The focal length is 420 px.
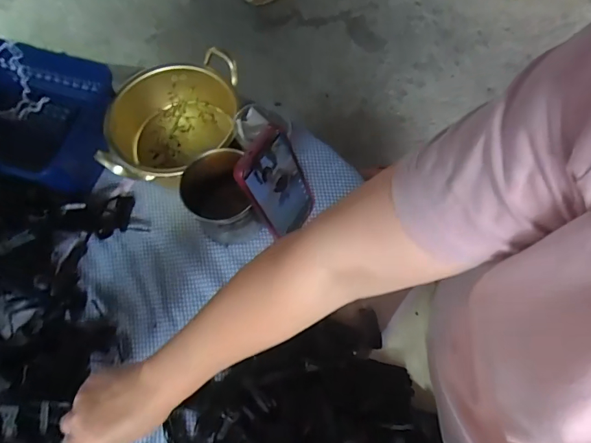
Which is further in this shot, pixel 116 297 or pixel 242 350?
pixel 116 297

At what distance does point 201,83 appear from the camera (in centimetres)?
61.6

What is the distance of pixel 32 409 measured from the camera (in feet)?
1.423

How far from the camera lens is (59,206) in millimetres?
540

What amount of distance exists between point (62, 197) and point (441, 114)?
4.559ft

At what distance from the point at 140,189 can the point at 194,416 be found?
11.85 inches

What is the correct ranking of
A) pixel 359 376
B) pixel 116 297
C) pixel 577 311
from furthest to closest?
pixel 116 297
pixel 359 376
pixel 577 311

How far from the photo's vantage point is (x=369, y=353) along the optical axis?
482 millimetres

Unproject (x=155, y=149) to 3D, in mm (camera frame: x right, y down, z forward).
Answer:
(-196, -100, 588)

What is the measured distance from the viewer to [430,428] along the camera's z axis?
0.456 meters

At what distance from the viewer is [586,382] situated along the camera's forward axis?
17.9cm

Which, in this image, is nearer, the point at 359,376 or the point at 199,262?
the point at 359,376

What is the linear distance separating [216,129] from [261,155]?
21.9 cm

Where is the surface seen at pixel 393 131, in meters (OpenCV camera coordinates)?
(0.367, -0.338, 1.573)

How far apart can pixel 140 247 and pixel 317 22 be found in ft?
5.421

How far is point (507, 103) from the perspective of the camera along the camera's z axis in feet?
0.683

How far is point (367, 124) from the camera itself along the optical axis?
1.568 meters

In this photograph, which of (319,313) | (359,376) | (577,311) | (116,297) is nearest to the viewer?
(577,311)

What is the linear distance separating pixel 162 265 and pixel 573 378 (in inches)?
18.18

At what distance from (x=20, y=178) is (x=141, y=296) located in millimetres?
204

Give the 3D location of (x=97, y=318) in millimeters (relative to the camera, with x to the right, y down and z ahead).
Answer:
(-240, 118, 511)

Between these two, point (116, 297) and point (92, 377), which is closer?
point (92, 377)

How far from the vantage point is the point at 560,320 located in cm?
19.2
